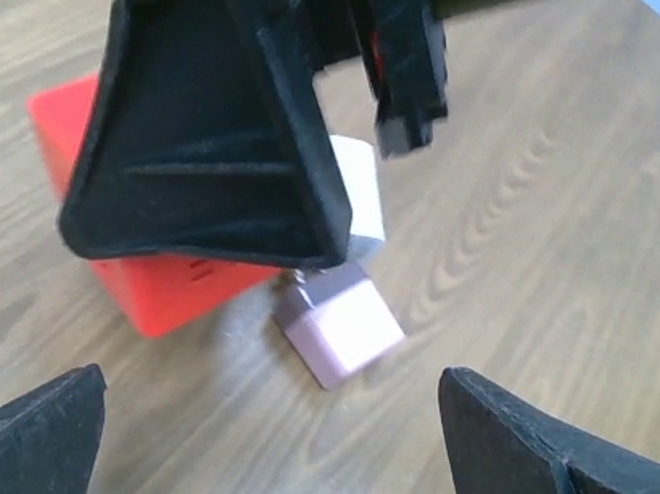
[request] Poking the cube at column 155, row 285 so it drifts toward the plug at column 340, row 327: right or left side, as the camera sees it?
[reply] left
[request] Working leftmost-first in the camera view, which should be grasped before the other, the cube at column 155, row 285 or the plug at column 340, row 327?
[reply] the cube
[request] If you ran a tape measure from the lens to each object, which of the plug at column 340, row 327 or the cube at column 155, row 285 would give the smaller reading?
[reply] the cube
